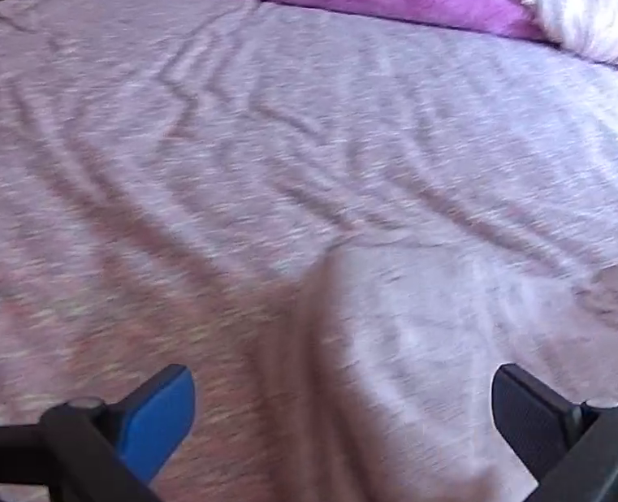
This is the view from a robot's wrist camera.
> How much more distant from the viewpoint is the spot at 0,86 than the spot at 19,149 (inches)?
about 4.6 inches
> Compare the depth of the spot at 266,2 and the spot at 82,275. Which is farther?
the spot at 266,2
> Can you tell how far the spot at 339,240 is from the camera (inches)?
about 16.4 inches
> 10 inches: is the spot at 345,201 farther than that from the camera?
yes
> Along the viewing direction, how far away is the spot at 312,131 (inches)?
about 22.6 inches
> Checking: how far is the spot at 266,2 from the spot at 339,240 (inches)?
about 33.6 inches
